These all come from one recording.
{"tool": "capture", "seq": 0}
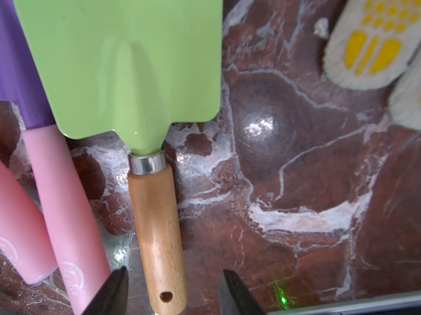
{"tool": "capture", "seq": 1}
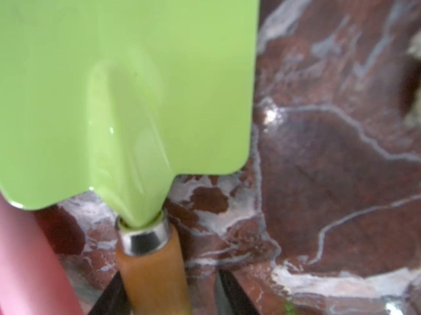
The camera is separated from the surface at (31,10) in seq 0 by 6.6 cm.
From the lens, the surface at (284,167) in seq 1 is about 7.5 cm away.
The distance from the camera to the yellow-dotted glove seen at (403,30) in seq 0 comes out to 9.1 cm.
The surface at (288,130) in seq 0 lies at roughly 11.2 cm from the camera.
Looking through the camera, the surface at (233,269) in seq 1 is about 10.3 cm away.
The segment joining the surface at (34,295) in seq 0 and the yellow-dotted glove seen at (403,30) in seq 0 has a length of 28.5 cm.
